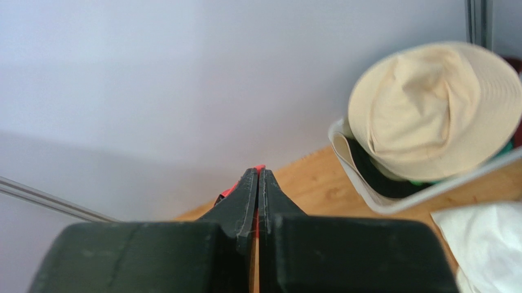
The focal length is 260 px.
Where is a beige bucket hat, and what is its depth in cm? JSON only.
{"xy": [435, 103], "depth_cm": 41.9}
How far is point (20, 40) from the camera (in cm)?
47.1
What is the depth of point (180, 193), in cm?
88.7
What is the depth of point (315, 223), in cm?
3.4
